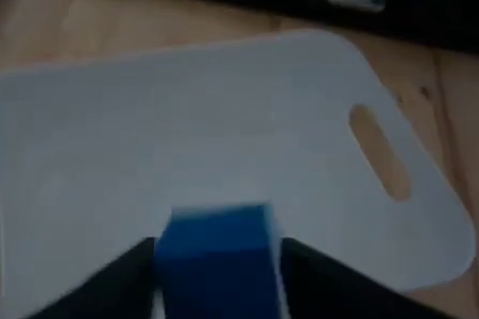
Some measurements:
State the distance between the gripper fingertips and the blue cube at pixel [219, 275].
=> 20 mm
